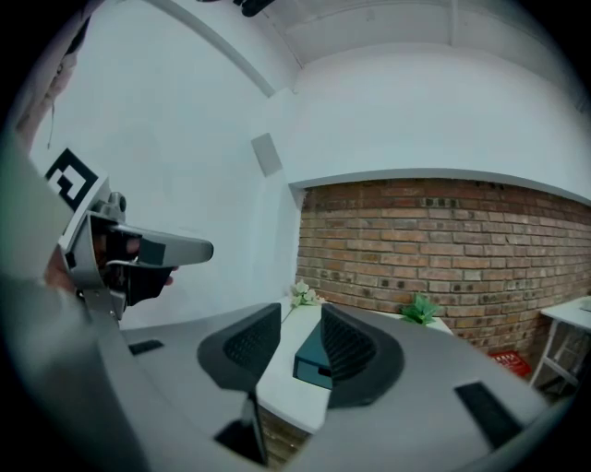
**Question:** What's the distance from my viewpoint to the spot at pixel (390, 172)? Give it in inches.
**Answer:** 21.6 in.

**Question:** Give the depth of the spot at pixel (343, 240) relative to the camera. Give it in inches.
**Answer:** The spot at pixel (343, 240) sits about 28.9 in away.

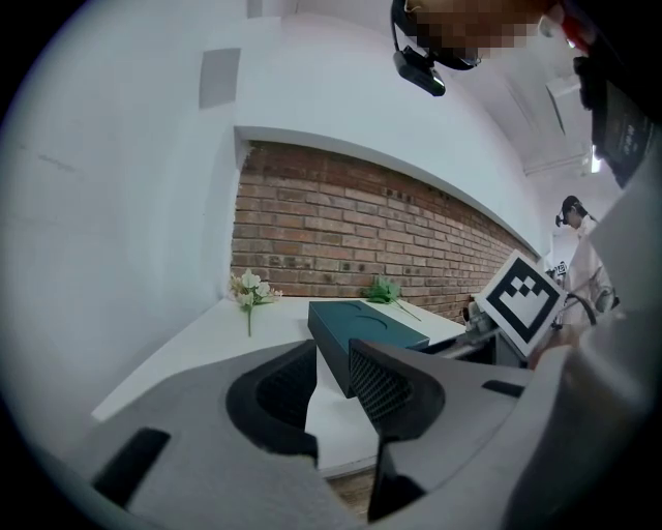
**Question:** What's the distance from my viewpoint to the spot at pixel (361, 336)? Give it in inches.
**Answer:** 9.1 in.

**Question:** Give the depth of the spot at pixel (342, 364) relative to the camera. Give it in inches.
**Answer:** The spot at pixel (342, 364) sits about 7.4 in away.

